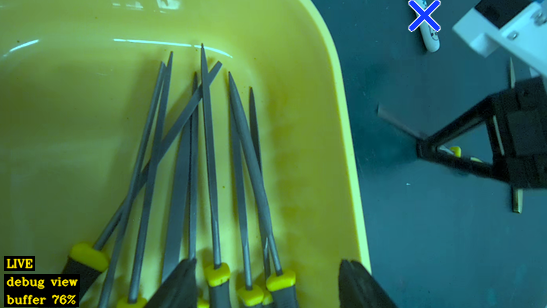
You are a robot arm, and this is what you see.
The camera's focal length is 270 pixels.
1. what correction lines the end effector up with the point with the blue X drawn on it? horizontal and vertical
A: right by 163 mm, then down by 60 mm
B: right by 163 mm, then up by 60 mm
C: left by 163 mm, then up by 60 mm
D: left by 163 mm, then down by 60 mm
B
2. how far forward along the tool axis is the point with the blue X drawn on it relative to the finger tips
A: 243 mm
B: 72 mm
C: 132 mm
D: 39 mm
A
